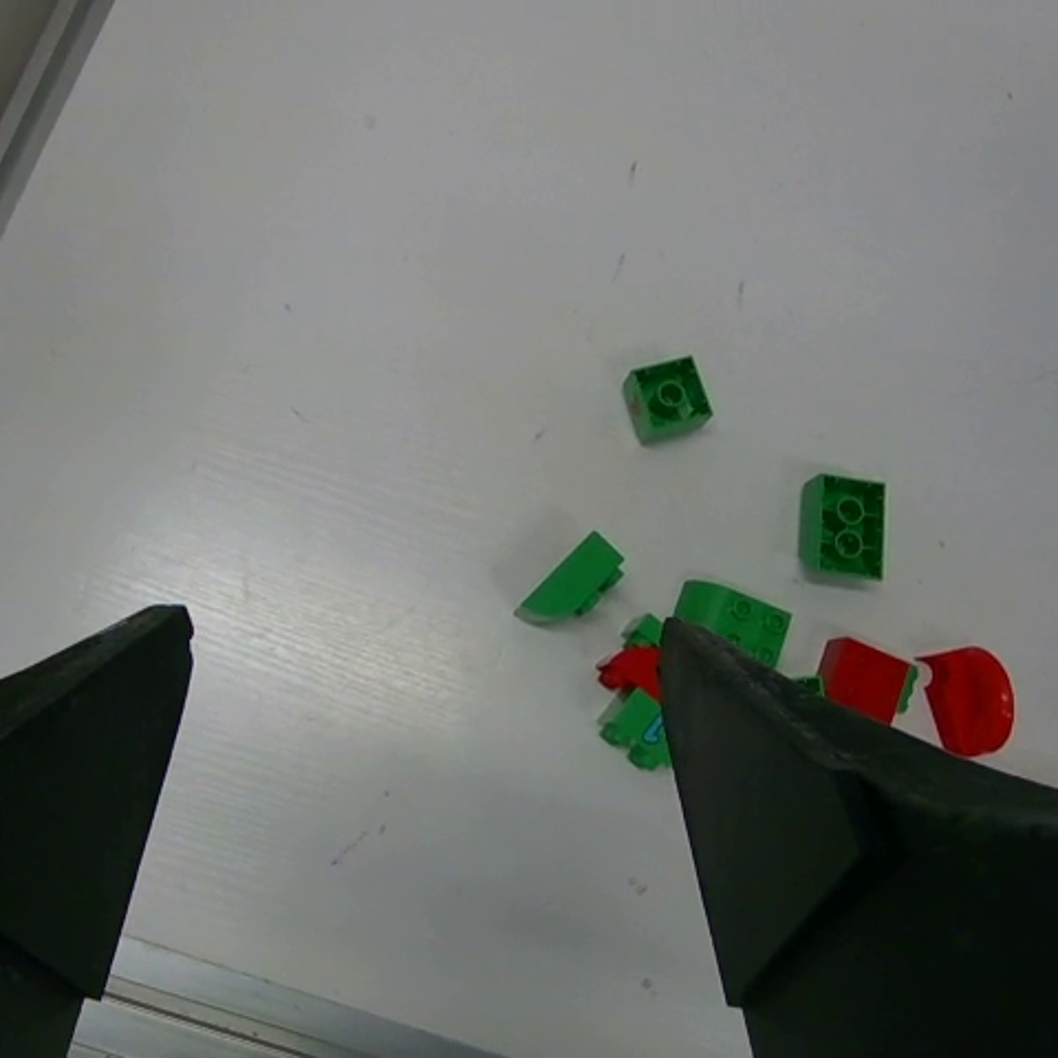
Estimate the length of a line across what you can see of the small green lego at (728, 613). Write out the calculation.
Physical span ≈ 5.0 cm
Endpoints: (681, 590), (784, 642)
Span in pixels = √((784 − 681)² + (642 − 590)²) = 115 px
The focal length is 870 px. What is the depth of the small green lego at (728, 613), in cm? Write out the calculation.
Distance from the camera = focal length × physical span / span in pixels = 870 × 5.0 / 115 = 37.8 cm
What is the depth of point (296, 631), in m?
0.40
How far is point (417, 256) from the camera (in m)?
0.44
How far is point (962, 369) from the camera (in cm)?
44.3
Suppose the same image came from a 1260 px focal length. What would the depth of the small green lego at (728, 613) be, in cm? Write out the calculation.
Distance from the camera = focal length × physical span / span in pixels = 1260 × 5.0 / 115 = 54.8 cm
